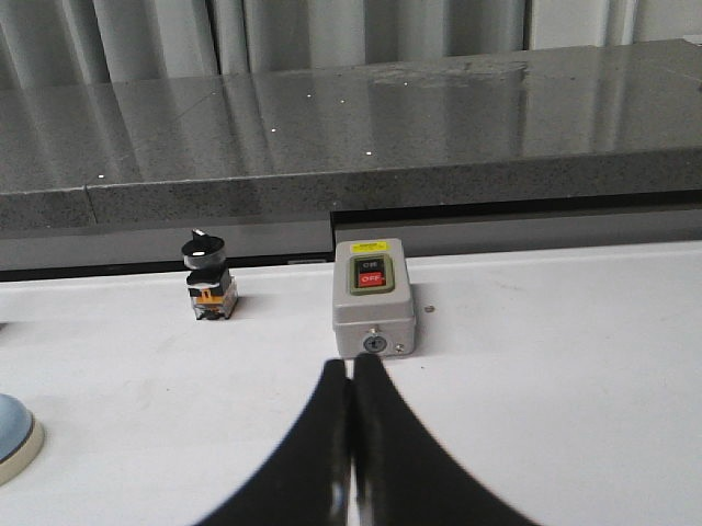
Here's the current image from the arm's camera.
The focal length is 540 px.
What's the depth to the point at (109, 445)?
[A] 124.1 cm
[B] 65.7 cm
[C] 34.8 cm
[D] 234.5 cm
C
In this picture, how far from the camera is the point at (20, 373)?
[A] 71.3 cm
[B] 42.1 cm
B
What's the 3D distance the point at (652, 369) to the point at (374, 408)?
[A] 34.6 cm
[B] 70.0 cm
A
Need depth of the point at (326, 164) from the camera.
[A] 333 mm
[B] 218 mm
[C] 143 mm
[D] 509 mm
D
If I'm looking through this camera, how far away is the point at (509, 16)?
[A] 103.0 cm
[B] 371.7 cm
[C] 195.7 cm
A
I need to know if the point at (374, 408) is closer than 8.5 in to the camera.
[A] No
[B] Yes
B
